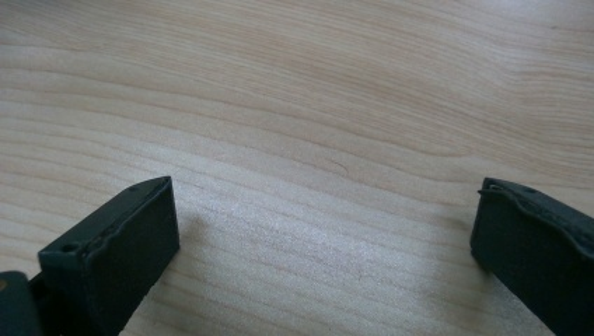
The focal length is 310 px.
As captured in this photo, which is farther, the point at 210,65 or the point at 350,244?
the point at 210,65

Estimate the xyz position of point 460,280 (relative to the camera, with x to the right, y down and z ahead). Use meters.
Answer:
(0.049, 0.034, 0.090)

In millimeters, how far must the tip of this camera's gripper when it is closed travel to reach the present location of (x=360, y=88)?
43

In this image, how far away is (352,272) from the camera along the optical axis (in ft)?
0.300

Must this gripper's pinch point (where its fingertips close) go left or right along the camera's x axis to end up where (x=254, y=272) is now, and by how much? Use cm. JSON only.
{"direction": "left", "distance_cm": 2.2}

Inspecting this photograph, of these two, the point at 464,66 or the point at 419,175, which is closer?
the point at 419,175

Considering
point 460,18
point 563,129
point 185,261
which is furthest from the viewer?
point 460,18

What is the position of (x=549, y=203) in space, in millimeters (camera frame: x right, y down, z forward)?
(56, 8, 67)

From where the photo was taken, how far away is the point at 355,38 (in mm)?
134

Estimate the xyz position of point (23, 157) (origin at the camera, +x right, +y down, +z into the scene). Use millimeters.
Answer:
(-99, -4, 109)

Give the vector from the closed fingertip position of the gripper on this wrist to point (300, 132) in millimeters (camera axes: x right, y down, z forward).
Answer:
(-7, -20, 1)

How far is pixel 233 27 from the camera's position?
13.8cm

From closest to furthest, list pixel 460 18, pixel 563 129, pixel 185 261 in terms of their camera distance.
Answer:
pixel 185 261 → pixel 563 129 → pixel 460 18

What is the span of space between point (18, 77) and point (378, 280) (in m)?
0.161

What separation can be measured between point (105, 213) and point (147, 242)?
0.011m

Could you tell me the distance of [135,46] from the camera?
13.3 cm

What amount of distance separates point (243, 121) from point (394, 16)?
8.8cm

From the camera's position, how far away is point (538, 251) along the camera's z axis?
0.211 feet

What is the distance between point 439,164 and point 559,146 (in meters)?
0.046

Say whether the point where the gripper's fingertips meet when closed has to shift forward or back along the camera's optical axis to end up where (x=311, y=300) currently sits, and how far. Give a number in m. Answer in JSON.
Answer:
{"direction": "back", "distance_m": 0.024}

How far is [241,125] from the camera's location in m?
0.115

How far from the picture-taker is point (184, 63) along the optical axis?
0.128 metres

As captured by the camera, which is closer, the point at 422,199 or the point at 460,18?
the point at 422,199

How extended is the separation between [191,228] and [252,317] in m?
0.033

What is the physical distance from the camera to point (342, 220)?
3.88 inches

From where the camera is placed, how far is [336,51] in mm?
131

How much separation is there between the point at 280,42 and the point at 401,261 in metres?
0.101
